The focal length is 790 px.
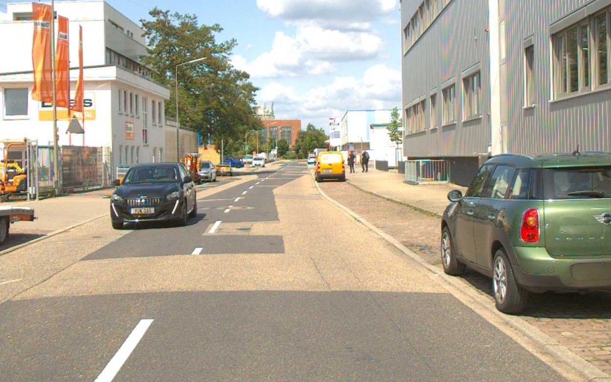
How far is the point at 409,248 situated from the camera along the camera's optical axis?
555 inches

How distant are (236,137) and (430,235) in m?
58.2

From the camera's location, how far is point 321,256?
496 inches

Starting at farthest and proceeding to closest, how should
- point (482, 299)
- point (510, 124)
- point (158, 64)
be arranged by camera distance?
point (158, 64) > point (510, 124) > point (482, 299)

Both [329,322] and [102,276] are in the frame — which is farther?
[102,276]

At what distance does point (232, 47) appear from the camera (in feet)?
252

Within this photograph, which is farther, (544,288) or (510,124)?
(510,124)

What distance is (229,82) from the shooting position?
78.0 meters

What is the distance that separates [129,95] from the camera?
46.4m

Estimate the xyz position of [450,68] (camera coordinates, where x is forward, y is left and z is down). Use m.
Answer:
(33.24, -6.08, -4.92)

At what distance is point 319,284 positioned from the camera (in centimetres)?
964

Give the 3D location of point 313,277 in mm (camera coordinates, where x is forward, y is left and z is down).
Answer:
(10224, -100, 1062)

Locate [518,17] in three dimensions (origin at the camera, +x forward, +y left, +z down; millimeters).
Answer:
(22732, -6123, -4750)

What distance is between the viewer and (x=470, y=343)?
672 centimetres

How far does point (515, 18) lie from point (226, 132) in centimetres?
5348

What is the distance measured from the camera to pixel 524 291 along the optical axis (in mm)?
7917

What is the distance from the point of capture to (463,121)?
30.7 meters

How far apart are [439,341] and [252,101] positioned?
72223 millimetres

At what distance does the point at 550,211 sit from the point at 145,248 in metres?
8.06

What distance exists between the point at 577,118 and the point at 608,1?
9.78ft

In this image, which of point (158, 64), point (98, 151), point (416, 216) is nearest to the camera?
point (416, 216)

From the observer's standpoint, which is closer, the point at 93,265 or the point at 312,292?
the point at 312,292

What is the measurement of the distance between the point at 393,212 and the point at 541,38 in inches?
241
